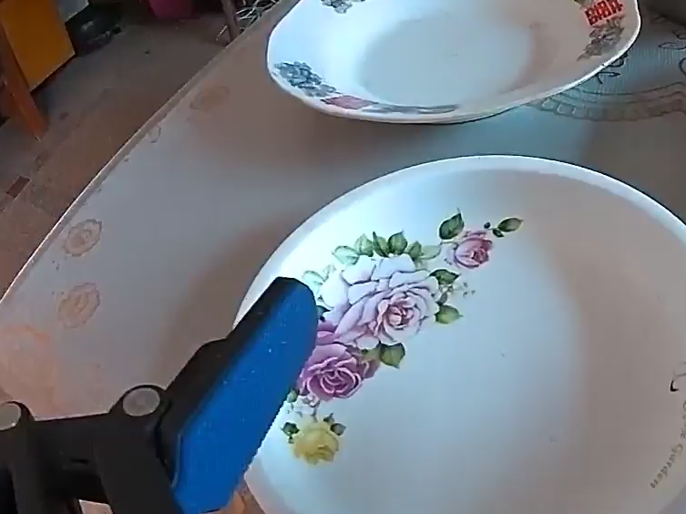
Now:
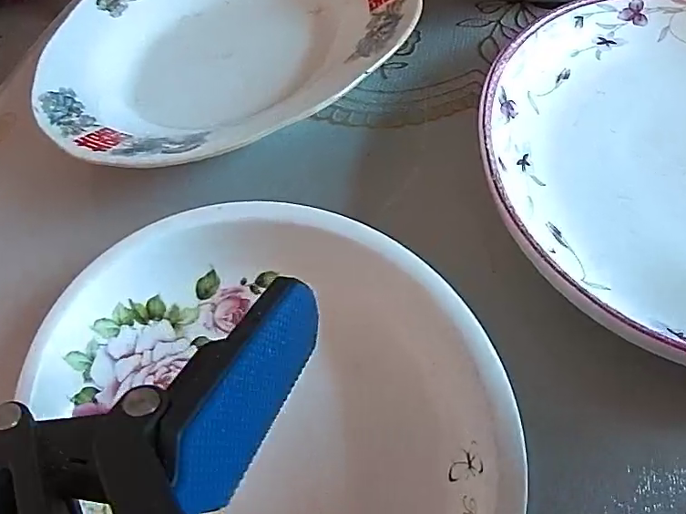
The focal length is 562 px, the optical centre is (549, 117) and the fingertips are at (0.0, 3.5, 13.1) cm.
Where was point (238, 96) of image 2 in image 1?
[465, 85]
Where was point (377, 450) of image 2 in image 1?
[606, 366]
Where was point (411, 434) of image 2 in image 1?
[638, 353]
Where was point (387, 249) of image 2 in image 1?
[634, 197]
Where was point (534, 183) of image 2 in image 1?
out of view
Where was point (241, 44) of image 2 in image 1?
[463, 46]
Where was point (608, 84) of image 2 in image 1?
out of view
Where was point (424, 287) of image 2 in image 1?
[667, 228]
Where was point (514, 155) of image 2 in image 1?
out of view
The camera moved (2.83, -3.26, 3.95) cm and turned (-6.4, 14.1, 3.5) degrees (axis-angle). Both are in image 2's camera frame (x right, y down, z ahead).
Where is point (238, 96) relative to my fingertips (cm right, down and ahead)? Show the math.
In image 1: (465, 85)
Lens distortion: too large to triangulate
Depth ≈ 22.7 cm
Right of the camera ≈ -14.1 cm
Down from the camera ≈ -1.0 cm
Offset = (right, down, depth) − fingertips = (-14.1, -1.0, 22.7) − (0.0, 3.5, 13.1) = (-14.1, -4.5, 9.6) cm
Between the fingers? no
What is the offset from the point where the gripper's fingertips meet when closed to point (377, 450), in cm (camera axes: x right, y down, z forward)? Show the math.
In image 1: (606, 366)
Lens distortion: too large to triangulate
Depth ≈ 12.9 cm
Right of the camera ≈ -4.7 cm
Down from the camera ≈ 9.1 cm
Offset = (right, down, depth) − fingertips = (-4.7, 9.1, 12.9) − (0.0, 3.5, 13.1) = (-4.7, 5.6, -0.2) cm
Between the fingers? no
